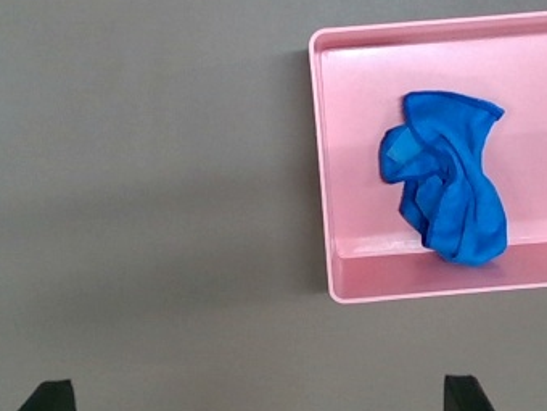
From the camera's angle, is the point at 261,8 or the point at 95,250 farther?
the point at 95,250

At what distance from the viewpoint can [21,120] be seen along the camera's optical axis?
64.2cm

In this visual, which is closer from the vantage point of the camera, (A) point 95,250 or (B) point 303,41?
(B) point 303,41

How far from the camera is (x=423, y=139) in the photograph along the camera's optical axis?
0.597m

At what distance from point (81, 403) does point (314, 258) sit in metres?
0.303

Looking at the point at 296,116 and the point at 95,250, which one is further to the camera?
the point at 95,250

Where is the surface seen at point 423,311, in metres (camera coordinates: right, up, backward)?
(0.159, -0.112, -0.660)

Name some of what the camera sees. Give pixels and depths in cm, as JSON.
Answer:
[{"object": "cloth", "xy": [444, 174], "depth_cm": 59.4}, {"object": "pink bin", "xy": [499, 24], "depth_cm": 55.4}]

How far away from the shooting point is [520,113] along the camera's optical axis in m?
0.611

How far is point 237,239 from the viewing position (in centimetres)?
65.5

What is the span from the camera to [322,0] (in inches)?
23.59

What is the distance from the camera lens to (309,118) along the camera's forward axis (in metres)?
0.625

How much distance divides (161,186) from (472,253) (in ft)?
1.037

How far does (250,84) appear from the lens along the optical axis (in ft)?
2.037

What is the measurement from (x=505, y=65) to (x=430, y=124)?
101 millimetres

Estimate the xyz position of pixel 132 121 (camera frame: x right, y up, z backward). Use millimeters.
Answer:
(-143, 86, -635)

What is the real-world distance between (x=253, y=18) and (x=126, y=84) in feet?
0.474

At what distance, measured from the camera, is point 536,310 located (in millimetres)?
652
